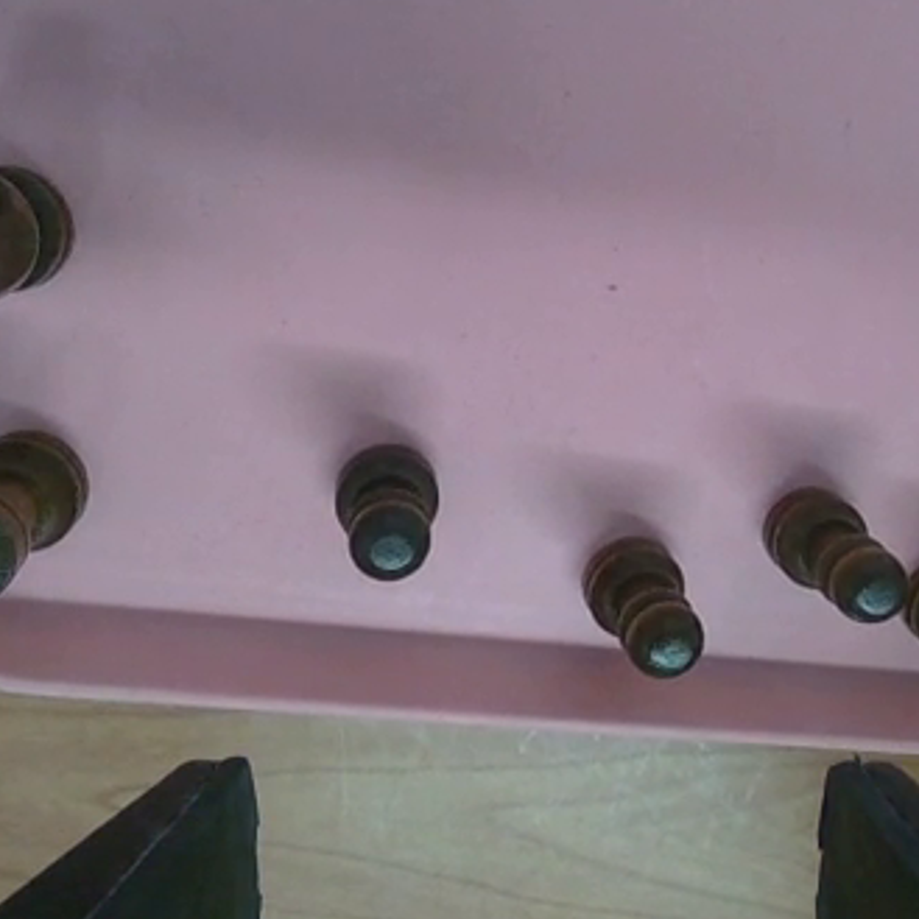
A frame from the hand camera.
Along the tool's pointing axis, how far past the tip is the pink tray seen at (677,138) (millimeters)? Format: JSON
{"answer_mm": 95}
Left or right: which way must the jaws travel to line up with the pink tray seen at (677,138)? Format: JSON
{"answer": "right"}
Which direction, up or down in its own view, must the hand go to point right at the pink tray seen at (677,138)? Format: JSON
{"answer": "up"}
